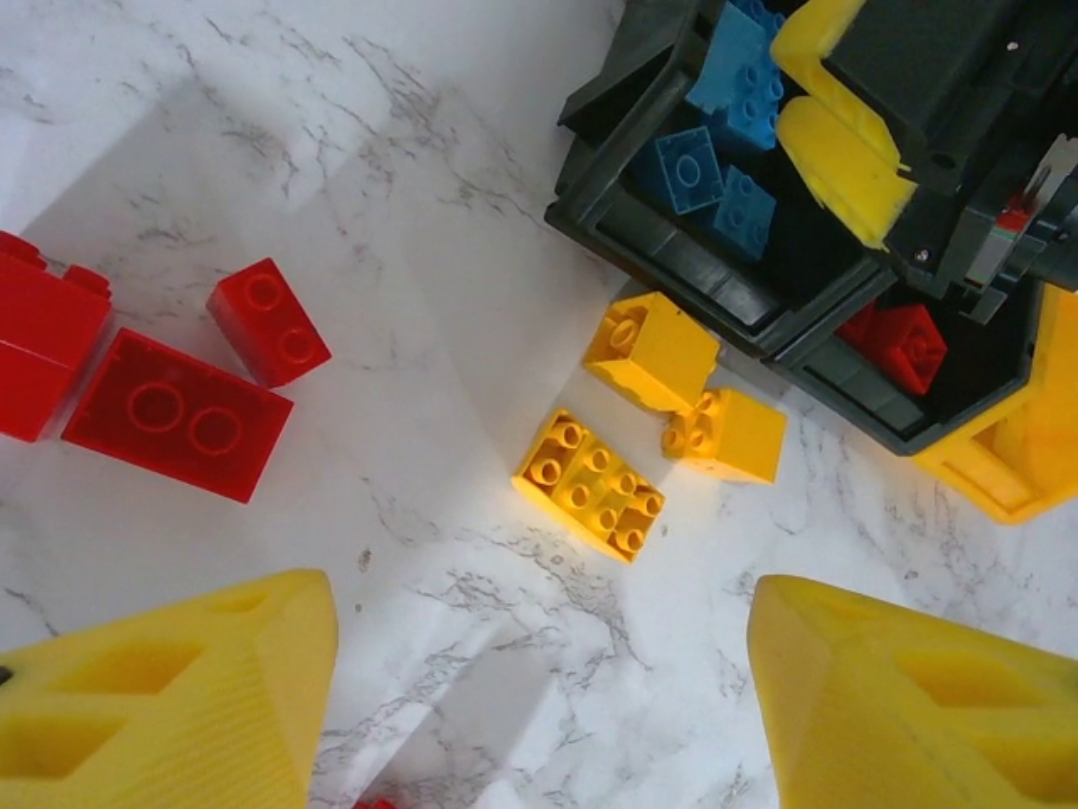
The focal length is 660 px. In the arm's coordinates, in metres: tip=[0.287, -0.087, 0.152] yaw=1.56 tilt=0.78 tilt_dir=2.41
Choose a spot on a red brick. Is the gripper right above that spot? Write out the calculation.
Red brick: pixel (901, 344)
Spot straight below the gripper: (305, 506)
Gap right in the picture ≈ 0.265 m
Gap up in the picture ≈ 0.067 m
Picture right, in the arm's axes = (cos(yaw), sin(yaw)) = (cos(1.56), sin(1.56)) = (0.011, 1.000)
Picture up, in the arm's axes = (-sin(yaw), cos(yaw)) = (-1.000, 0.011)
Move = gap right × picture right + gap up × picture up = 0.265 × (0.011, 1.000) + 0.067 × (-1.000, 0.011) = (-0.064, 0.266) m
New position = tip + move = (0.287, -0.087) + (-0.064, 0.266) = (0.223, 0.179) m
Length of the move = √((-0.064)² + 0.266²) = 0.274 m
Lined up (within 0.02 m)? 0.274 ≥ 0.02, so no
